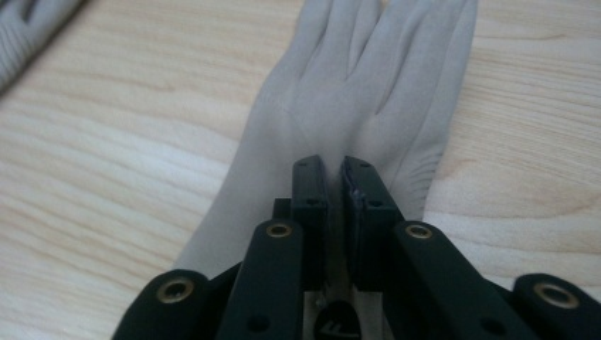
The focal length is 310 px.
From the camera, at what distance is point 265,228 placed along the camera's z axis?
0.221 ft

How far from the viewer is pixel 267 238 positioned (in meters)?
0.064

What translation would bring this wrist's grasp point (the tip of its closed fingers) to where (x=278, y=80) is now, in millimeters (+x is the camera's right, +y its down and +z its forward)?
(-18, -44, 17)

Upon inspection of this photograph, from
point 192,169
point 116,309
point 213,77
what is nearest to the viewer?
point 116,309

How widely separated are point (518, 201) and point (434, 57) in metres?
0.065

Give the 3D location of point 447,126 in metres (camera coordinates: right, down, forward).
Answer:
(0.052, -0.015, 0.109)

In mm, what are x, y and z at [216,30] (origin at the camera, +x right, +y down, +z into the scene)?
(-45, -75, 166)

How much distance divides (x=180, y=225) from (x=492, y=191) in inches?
4.77

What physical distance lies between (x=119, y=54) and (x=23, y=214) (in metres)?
0.087

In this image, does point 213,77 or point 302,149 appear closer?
point 302,149

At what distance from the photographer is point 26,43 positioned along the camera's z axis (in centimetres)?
14.9

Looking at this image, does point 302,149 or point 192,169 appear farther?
point 192,169

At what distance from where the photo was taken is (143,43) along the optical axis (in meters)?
0.161

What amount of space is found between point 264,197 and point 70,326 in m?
0.074

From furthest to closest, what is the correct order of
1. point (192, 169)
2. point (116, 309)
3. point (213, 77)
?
point (213, 77) → point (192, 169) → point (116, 309)

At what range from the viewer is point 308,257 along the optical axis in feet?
0.236

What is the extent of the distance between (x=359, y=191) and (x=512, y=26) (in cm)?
16.5

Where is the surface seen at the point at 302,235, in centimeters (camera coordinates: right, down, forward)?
(0.1, 1.4, 6.5)

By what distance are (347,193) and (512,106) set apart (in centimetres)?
11.1

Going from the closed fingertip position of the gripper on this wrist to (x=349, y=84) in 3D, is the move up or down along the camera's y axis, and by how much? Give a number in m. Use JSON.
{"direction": "up", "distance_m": 0.039}

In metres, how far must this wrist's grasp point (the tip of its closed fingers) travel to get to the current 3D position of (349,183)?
0.030

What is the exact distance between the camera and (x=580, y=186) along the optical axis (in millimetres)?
123

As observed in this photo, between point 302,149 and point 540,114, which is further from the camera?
point 540,114

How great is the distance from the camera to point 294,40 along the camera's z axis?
0.158 m

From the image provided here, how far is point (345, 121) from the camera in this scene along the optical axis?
10.5 centimetres

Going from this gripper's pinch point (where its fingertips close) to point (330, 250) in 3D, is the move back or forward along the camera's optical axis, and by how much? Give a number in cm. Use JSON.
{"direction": "back", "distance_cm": 2.8}

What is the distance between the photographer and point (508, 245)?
111 mm
